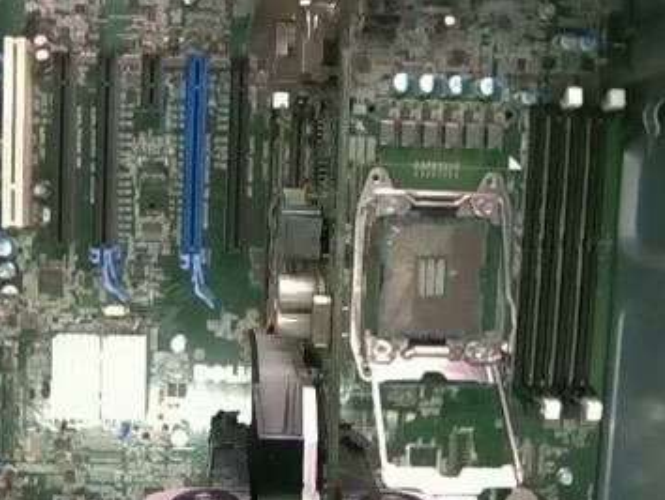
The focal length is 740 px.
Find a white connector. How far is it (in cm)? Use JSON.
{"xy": [15, 57], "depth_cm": 33.4}
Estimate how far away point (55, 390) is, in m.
0.351
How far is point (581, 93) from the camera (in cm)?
34.5
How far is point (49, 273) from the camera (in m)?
0.352
